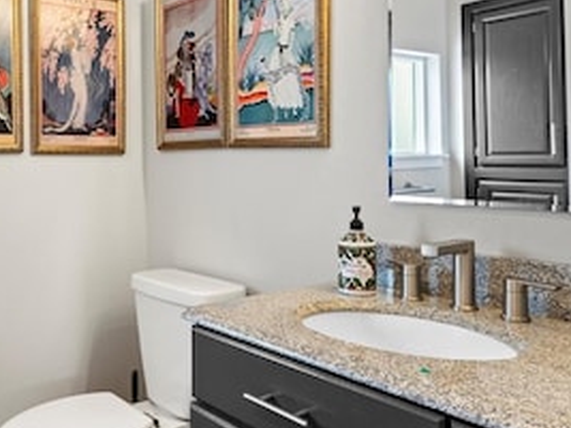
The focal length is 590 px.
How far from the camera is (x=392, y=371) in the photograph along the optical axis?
3.16 ft

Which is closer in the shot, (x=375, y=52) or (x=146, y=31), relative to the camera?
(x=375, y=52)

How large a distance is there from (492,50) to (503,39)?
1.1 inches

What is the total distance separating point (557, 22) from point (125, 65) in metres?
1.40

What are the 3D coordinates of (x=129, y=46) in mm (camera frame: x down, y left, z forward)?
(-644, 596, 2168)

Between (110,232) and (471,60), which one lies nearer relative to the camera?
(471,60)

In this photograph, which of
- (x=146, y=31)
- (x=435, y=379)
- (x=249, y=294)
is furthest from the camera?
(x=146, y=31)

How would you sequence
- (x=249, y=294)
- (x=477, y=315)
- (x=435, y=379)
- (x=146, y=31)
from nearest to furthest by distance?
1. (x=435, y=379)
2. (x=477, y=315)
3. (x=249, y=294)
4. (x=146, y=31)

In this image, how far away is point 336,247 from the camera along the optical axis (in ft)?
5.42

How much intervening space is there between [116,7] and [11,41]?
0.46m

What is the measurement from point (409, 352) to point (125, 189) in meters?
1.24

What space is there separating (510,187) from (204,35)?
1.06 metres

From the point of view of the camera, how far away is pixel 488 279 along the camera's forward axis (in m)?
1.40

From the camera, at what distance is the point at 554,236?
1352 mm

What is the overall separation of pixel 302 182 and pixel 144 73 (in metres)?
0.88

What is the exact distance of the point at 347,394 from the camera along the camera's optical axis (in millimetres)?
986

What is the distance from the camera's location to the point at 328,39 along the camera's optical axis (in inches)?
64.5

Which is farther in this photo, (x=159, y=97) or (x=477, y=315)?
(x=159, y=97)

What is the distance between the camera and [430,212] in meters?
1.51

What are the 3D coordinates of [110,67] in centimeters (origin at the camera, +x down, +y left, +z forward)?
(-55, 65, 211)

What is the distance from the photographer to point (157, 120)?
7.06ft

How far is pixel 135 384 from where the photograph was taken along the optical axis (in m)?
2.23

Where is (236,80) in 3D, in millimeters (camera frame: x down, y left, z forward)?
(-421, 165, 1868)
